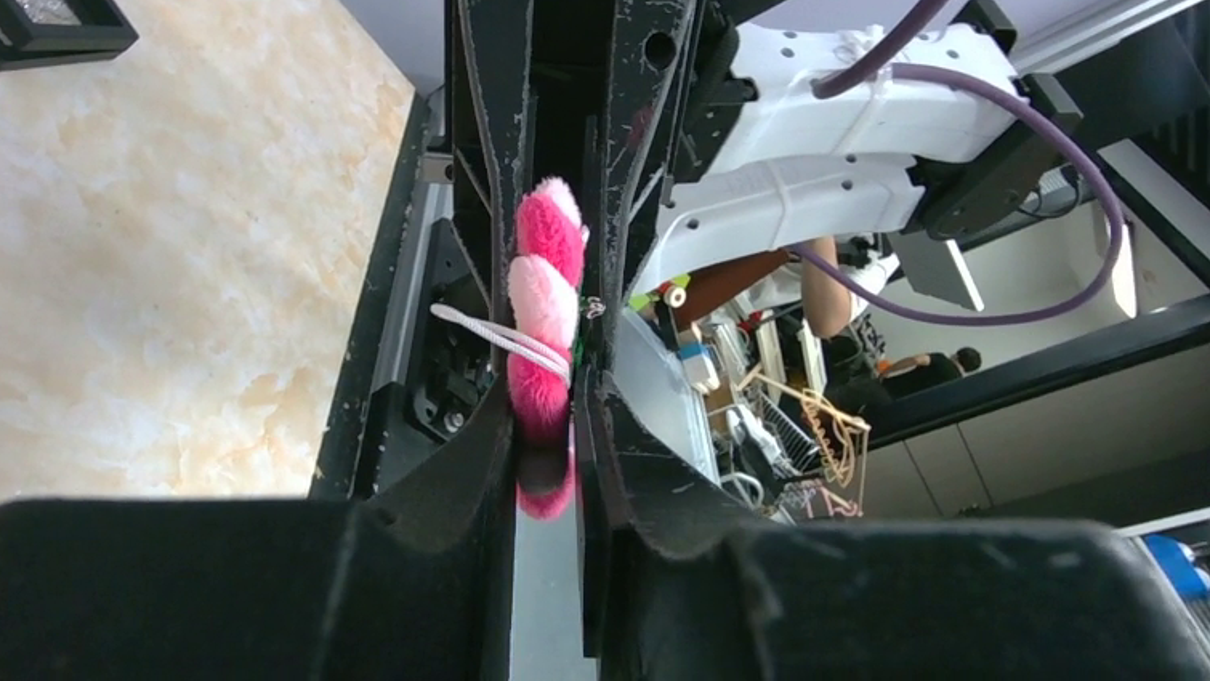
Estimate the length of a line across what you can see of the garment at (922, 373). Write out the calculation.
True size ≈ 39.4 cm
Edges: (885, 386), (953, 363)
Apparent size = √((953 − 885)² + (386 − 363)²) = 72 px
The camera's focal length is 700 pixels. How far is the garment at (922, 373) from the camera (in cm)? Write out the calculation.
Depth = focal length × true size / apparent size = 700 × 39.4 / 72 = 383.1 cm
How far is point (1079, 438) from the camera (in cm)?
374.4
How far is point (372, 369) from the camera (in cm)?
43.6
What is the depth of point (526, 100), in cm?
16.4
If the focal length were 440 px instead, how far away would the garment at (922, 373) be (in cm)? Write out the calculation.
Depth = focal length × true size / apparent size = 440 × 39.4 / 72 = 240.8 cm
